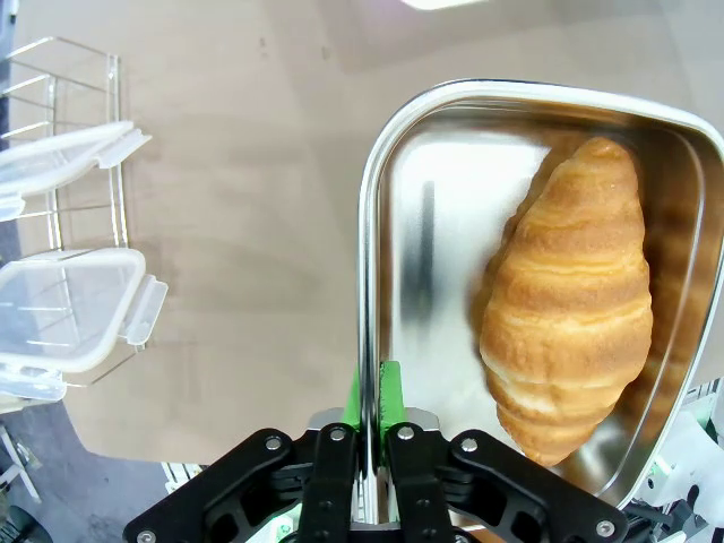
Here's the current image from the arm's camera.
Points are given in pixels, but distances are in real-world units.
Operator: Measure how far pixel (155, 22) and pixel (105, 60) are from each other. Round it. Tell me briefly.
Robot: Between pixel (155, 22) and pixel (105, 60), the distance is 6cm.
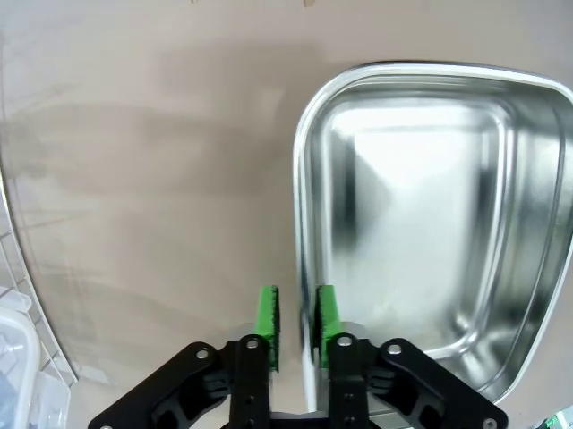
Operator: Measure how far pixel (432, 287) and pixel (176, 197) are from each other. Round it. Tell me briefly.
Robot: Between pixel (432, 287) and pixel (176, 197), the distance is 15cm.
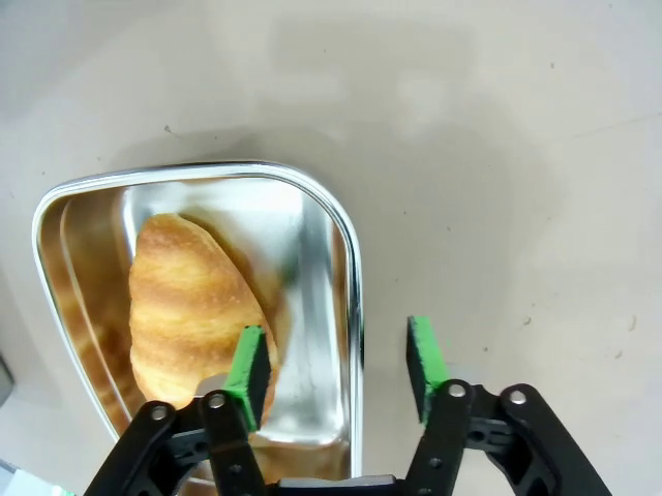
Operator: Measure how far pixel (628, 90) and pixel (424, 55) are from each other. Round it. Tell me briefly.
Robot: Between pixel (628, 90) and pixel (424, 55), the distance is 10cm.
